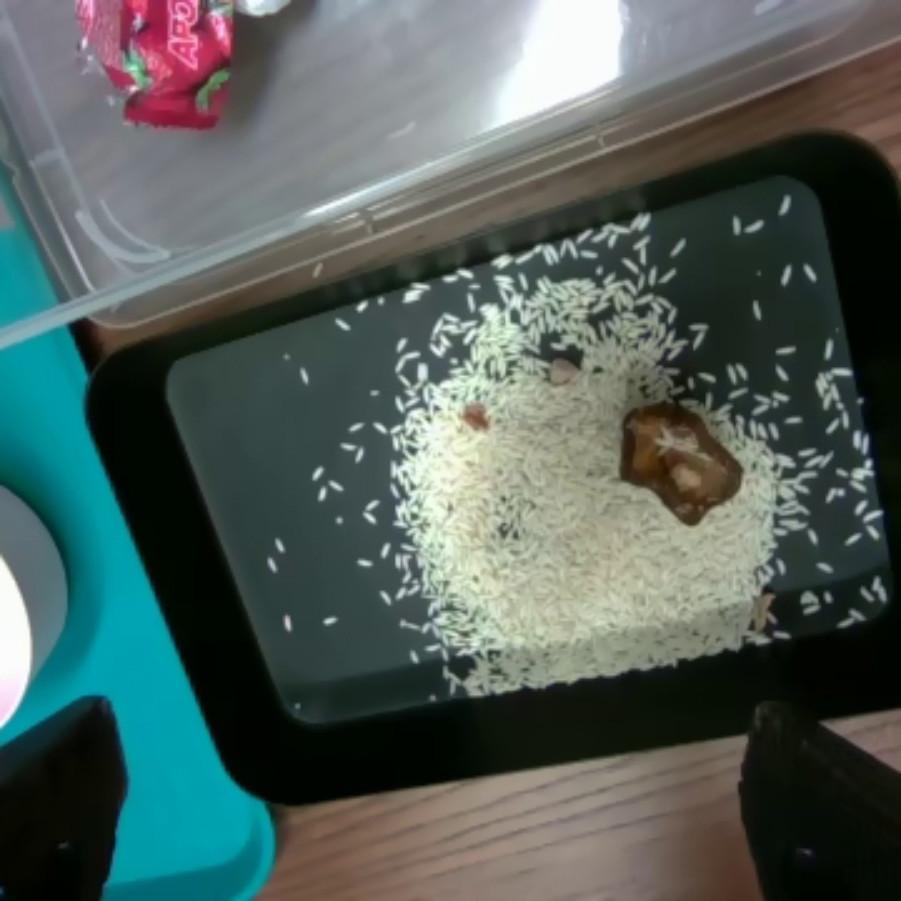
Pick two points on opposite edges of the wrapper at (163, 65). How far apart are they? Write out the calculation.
Real size ≈ 3.9 cm
Edges: (98, 65), (229, 65)
Size in the image = 229 - 98 = 131 px
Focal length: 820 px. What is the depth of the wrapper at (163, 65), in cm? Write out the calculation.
Depth = focal length × real size / size in the image = 820 × 3.9 / 131 = 24.4 cm
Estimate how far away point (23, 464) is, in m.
0.340
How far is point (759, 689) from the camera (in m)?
0.299
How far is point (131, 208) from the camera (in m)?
0.304
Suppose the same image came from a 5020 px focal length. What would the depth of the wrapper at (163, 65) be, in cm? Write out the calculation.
Depth = focal length × real size / size in the image = 5020 × 3.9 / 131 = 149.5 cm
